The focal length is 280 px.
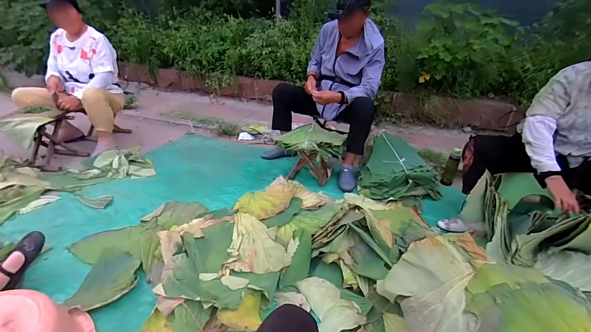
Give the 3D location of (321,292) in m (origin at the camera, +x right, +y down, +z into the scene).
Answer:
(0.096, 0.461, 1.034)

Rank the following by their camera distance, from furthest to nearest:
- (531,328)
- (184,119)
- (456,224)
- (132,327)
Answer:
1. (184,119)
2. (456,224)
3. (132,327)
4. (531,328)

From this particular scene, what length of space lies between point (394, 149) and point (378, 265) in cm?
81.5

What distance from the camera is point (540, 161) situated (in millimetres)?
1230

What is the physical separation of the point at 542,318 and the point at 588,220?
0.666m

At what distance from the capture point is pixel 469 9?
7.145ft

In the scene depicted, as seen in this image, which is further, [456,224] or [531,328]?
[456,224]

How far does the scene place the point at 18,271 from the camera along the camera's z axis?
97.5cm

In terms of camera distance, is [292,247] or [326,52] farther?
[326,52]

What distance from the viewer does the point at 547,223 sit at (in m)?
1.168

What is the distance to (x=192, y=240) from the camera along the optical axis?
107.7 cm

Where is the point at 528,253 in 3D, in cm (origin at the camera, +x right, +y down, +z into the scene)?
(94.5, 35.6, 115.2)

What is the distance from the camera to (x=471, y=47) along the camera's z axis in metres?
2.363

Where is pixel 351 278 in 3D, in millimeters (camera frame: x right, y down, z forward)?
(211, 424, 1067)

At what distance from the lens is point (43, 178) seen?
157.9cm

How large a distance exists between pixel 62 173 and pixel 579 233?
2.612m

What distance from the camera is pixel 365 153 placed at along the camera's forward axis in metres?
1.806

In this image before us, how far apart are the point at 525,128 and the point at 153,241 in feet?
5.727

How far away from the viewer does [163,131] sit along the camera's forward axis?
7.868ft

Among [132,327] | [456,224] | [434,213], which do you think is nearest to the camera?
[132,327]

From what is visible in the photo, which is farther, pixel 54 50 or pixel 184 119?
pixel 184 119

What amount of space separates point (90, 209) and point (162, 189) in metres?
0.347

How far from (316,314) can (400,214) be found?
699 mm
